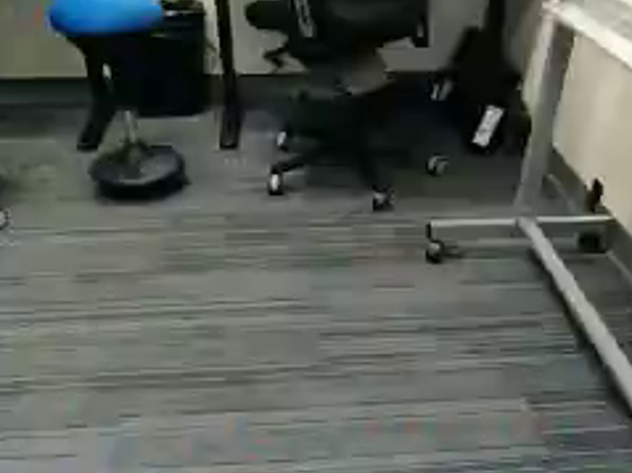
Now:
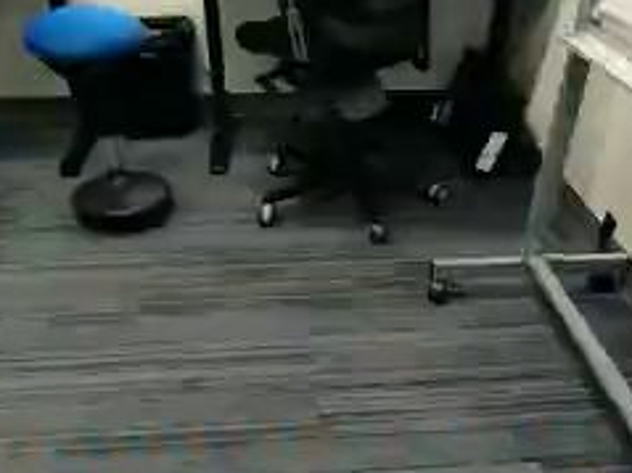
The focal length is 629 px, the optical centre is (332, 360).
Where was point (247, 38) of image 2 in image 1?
[255, 16]
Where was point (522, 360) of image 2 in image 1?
[512, 311]
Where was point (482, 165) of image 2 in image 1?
[479, 139]
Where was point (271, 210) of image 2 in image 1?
[278, 180]
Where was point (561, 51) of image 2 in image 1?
[547, 22]
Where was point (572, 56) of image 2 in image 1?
[556, 26]
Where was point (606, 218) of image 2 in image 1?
[594, 184]
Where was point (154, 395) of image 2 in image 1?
[172, 341]
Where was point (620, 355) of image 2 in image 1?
[603, 307]
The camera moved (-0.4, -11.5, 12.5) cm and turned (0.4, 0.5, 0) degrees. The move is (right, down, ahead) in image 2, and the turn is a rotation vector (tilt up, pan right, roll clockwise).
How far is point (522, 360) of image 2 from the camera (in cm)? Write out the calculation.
Match in image 1: (512, 311)
Lens distortion: small
Without the rotation = (512, 311) rotated by (-0.4, -0.5, 0) degrees = (506, 316)
Shift in y = 316 - 360 = -44 px
Pixels from centre = 316 - 360 = -44 px
Depth = (focal length * move down - pixels from centre * move ahead) / shift = (629 * (-11.5) - (-44) * 12.5) / (-44) = (-7233.5 - (-550)) / (-44) = -6683.5 / (-44) = 151.9 cm
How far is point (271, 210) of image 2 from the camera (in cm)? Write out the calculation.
Match in image 1: (278, 180)
Lens distortion: small
Without the rotation = (278, 180) rotated by (-0.4, -0.5, 0) degrees = (273, 185)
Shift in y = 185 - 210 = -25 px
Pixels from centre = 185 - 360 = -175 px
Depth = (focal length * move down - pixels from centre * move ahead) / shift = (629 * (-11.5) - (-175) * 12.5) / (-25) = (-7233.5 - (-2187.5)) / (-25) = -5046 / (-25) = 201.8 cm
